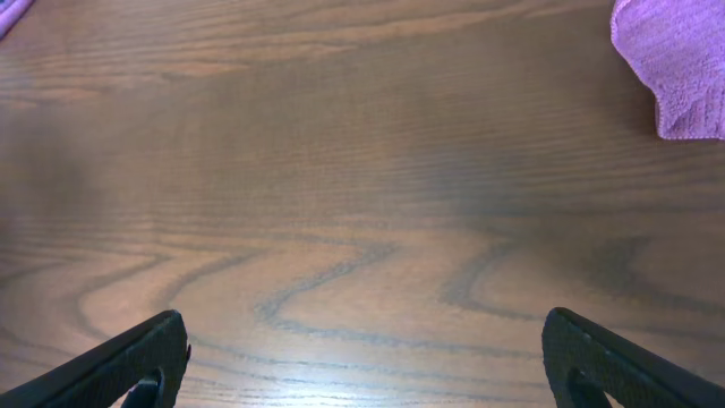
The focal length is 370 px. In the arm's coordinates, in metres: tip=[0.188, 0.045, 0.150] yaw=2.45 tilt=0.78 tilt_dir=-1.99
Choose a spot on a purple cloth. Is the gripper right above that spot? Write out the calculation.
Purple cloth: pixel (668, 32)
Spot straight below the gripper: (422, 329)
Gap right in the image ≈ 0.174 m
Gap up in the image ≈ 0.190 m
Image right, in the arm's axes = (cos(yaw), sin(yaw)) = (cos(2.45), sin(2.45)) = (-0.770, 0.638)
Image up, in the arm's axes = (-sin(yaw), cos(yaw)) = (-0.638, -0.770)
Move = gap right × image right + gap up × image up = 0.174 × (-0.770, 0.638) + 0.190 × (-0.638, -0.770) = (-0.255, -0.035) m
Target = tip + move = (0.188, 0.045) + (-0.255, -0.035) = (-0.067, 0.010) m
Length of the move = √((-0.255)² + (-0.035)²) = 0.257 m
Lined up (within 0.02 m)? 0.257 ≥ 0.02, so no
